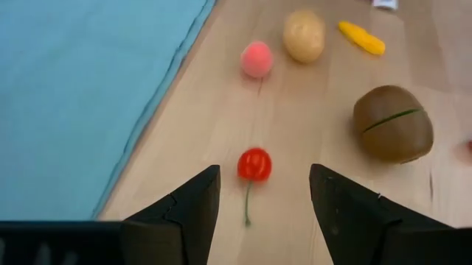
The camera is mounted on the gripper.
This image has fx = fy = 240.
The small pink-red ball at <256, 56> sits twenty-two centimetres from the camera.
